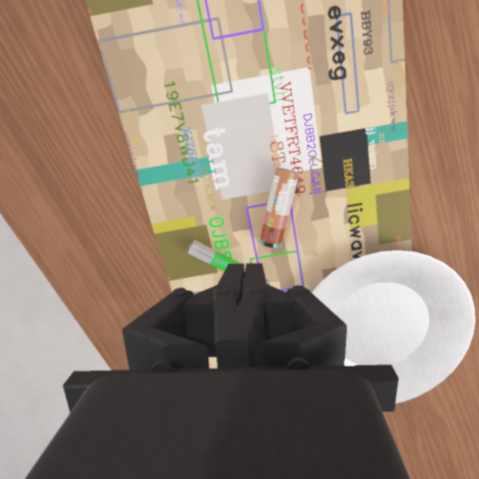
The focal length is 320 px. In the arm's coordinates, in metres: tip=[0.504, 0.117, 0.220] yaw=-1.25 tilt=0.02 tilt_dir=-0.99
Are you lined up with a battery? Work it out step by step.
Battery: at (278, 207)
Where the gripper would land: (252, 205)
Error right in the picture ≈ 0.024 m
Error up in the picture ≈ 0.002 m
Picture right, in the arm's axes = (cos(yaw), sin(yaw)) = (cos(-1.25), sin(-1.25)) = (0.315, -0.949)
Picture up, in the arm's axes = (-sin(yaw), cos(yaw)) = (0.949, 0.315)
Move = error right × picture right + error up × picture up = 0.024 × (0.315, -0.949) + 0.002 × (0.949, 0.315) = (0.009, -0.022) m
New position = tip + move = (0.504, 0.117) + (0.009, -0.022) = (0.513, 0.095) m
Distance to move = √(0.009² + (-0.022)²) = 0.024 m
Lined up (within 0.02 m)? 0.024 ≥ 0.02, so no
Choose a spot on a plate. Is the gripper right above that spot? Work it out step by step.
Plate: at (402, 316)
Where the gripper would land: (252, 205)
Error right in the picture ≈ 0.153 m
Error up in the picture ≈ -0.122 m
Picture right, in the arm's axes = (cos(yaw), sin(yaw)) = (cos(-1.25), sin(-1.25)) = (0.315, -0.949)
Picture up, in the arm's axes = (-sin(yaw), cos(yaw)) = (0.949, 0.315)
Move = error right × picture right + error up × picture up = 0.153 × (0.315, -0.949) + (-0.122) × (0.949, 0.315) = (-0.068, -0.184) m
New position = tip + move = (0.504, 0.117) + (-0.068, -0.184) = (0.436, -0.067) m
Distance to move = √((-0.068)² + (-0.184)²) = 0.196 m
Lined up (within 0.02 m)? 0.196 ≥ 0.02, so no
